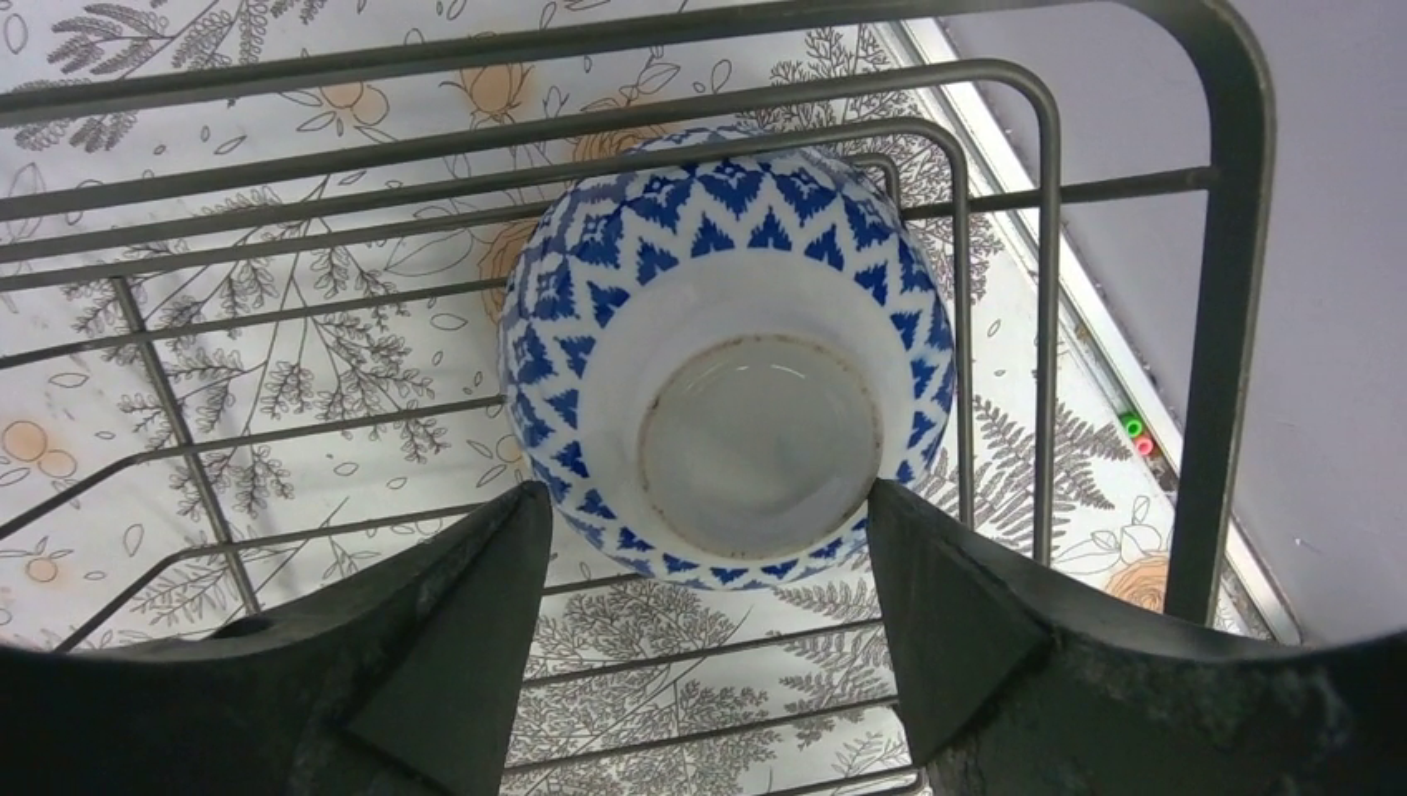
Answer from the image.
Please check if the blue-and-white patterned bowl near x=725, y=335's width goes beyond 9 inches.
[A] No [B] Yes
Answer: [A]
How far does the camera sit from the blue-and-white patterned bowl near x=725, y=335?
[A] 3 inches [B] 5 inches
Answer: [B]
